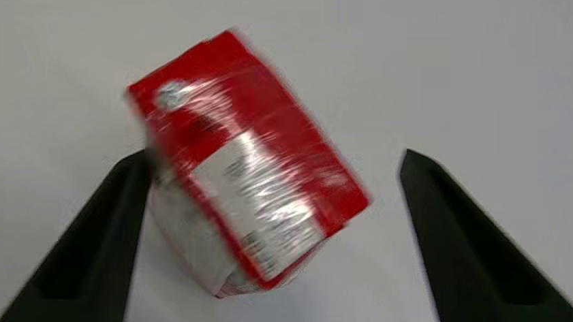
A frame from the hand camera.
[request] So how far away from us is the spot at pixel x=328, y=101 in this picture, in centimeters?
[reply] ~21.2 centimeters
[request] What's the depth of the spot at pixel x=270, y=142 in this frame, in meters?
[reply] ~0.102 meters
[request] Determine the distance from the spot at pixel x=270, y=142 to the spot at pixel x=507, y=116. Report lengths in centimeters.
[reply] ~17.7 centimeters
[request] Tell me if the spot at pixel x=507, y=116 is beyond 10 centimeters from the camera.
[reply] yep
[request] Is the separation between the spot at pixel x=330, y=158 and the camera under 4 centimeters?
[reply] nope
